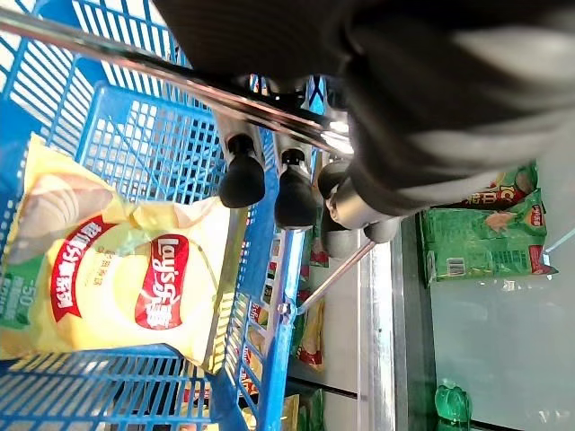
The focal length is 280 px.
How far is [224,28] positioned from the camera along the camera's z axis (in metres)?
0.067

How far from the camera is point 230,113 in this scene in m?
0.100

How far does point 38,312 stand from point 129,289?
6.9 centimetres

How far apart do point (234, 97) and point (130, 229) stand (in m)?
0.226

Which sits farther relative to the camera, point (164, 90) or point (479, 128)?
point (164, 90)

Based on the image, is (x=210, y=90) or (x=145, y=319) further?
(x=145, y=319)

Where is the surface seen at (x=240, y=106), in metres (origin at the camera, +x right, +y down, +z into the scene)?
(-0.018, -0.043, 0.096)

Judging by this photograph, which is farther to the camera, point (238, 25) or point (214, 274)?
point (214, 274)

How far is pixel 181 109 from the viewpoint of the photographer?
0.381 meters

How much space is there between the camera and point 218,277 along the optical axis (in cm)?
29.9

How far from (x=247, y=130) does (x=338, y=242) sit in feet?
0.210

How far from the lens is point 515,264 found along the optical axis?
60.3 cm

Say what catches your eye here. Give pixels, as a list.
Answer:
- chips bag (116, 279)
- metal handle (162, 74)

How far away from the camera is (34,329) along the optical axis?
236 millimetres

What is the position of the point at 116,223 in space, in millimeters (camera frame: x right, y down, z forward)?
(-165, -8, 263)

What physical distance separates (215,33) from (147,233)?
0.804 ft

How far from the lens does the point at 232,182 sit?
0.113 metres

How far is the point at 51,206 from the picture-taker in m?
0.235
